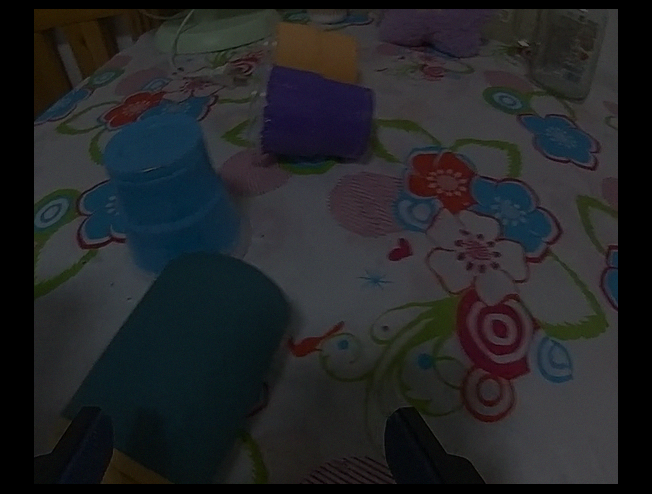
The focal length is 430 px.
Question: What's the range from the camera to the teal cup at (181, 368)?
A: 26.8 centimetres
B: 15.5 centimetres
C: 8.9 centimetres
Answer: B: 15.5 centimetres

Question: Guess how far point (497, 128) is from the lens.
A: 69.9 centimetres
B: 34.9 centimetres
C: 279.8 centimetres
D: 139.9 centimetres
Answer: B: 34.9 centimetres

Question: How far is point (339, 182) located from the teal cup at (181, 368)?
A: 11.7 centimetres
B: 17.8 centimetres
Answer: B: 17.8 centimetres

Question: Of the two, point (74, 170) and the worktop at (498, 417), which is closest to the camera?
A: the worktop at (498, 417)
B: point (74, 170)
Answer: A: the worktop at (498, 417)

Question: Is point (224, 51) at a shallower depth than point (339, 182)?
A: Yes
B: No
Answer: B: No

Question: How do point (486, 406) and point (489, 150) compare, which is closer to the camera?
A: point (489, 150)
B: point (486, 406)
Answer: B: point (486, 406)

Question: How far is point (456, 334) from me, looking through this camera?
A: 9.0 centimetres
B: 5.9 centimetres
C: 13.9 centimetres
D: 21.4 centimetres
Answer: D: 21.4 centimetres

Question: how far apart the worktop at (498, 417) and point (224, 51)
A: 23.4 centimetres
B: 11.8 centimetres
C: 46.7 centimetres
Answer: C: 46.7 centimetres

